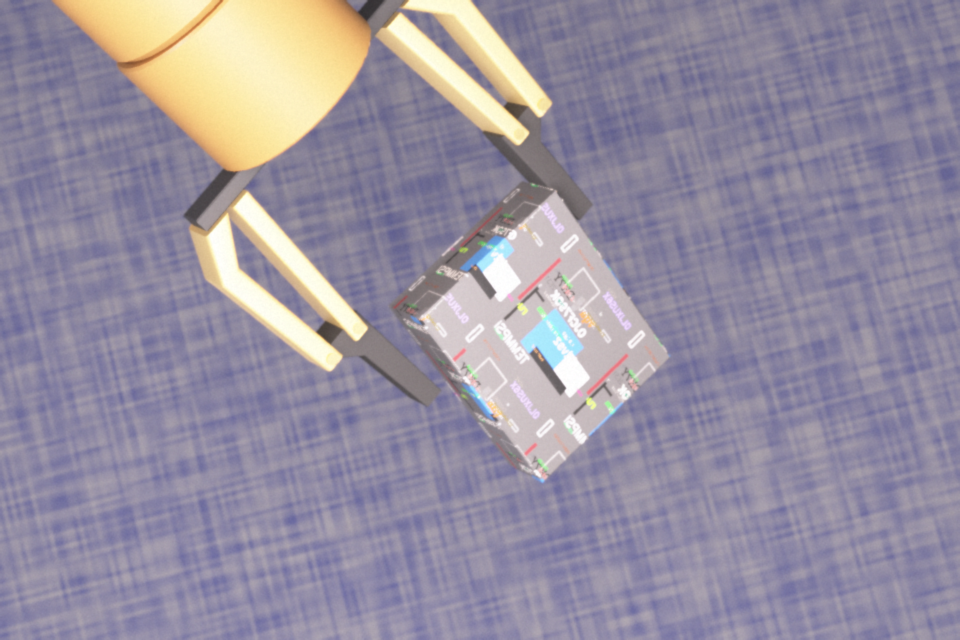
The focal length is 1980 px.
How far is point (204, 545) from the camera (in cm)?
107.0
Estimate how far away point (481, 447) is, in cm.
107.8
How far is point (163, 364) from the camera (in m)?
1.08
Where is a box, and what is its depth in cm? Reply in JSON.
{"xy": [531, 329], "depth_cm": 76.5}
